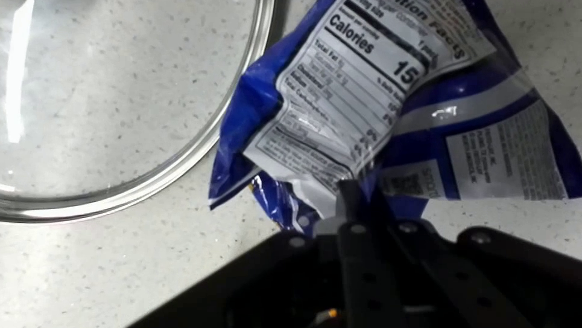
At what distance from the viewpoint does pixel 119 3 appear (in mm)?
224

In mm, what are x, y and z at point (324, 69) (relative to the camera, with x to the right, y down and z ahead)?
(12, -33, 152)

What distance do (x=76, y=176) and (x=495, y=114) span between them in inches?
8.73

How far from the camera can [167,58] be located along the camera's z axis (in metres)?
0.235

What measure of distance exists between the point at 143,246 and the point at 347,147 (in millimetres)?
174

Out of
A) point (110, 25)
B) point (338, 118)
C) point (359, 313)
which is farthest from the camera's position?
point (110, 25)

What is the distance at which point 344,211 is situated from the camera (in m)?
0.141

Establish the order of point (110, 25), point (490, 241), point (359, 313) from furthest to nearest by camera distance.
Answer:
point (110, 25) > point (490, 241) > point (359, 313)

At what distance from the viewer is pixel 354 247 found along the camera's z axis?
111 mm

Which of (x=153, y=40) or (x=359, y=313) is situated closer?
(x=359, y=313)

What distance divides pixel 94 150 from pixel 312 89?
0.508ft

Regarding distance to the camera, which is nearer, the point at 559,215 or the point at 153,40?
the point at 153,40

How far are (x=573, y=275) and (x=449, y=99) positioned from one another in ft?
0.230

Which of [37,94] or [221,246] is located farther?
[221,246]

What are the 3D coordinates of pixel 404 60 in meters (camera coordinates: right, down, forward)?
(0.037, -0.034, 0.146)

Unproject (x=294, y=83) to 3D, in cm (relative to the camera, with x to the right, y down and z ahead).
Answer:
(0.1, -2.8, 15.5)

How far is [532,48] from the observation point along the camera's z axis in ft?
0.804

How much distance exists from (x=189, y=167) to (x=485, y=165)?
16.2cm

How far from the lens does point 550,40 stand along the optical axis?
24.4 cm

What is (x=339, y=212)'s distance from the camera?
14.3 cm

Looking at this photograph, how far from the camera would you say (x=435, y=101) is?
0.154 m

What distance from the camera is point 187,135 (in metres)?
0.250

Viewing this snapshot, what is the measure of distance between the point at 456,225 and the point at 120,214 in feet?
0.683
